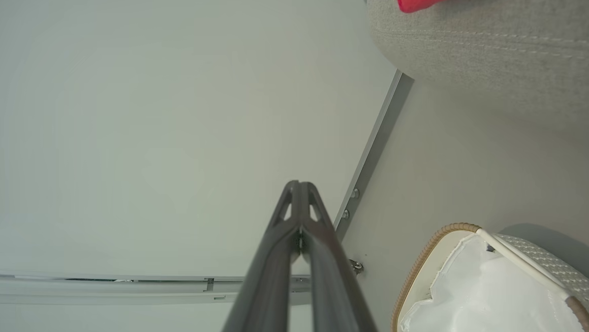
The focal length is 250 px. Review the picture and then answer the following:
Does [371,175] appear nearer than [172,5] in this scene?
No

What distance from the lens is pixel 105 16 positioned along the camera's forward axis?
1.586 ft

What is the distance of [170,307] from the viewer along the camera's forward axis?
29.30 inches

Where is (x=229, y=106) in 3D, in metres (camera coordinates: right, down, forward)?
(-0.164, -0.148, 0.625)

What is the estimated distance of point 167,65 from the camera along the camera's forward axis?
55.2 centimetres

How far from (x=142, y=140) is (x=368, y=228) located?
28.19 inches

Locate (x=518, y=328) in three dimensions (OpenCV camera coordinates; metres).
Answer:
(0.329, 0.238, 0.352)

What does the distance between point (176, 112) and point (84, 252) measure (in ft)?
1.829

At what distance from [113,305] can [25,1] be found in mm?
778

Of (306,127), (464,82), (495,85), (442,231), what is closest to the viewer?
(495,85)

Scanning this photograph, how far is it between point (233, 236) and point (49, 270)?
0.591 metres

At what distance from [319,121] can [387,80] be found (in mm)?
210

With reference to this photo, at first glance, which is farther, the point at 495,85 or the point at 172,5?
the point at 172,5

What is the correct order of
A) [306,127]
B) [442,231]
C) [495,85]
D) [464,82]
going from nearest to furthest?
1. [495,85]
2. [464,82]
3. [442,231]
4. [306,127]

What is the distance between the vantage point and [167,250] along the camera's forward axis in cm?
80.6

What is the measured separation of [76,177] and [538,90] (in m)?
0.868

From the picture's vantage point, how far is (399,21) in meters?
0.269

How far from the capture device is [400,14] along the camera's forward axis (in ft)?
0.865

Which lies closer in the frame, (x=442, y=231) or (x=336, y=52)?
(x=442, y=231)

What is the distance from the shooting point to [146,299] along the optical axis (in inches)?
29.42

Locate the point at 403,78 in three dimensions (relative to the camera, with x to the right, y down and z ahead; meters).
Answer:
(0.302, -0.243, 0.698)

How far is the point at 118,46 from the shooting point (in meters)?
0.513

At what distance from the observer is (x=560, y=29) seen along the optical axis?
13.0 cm
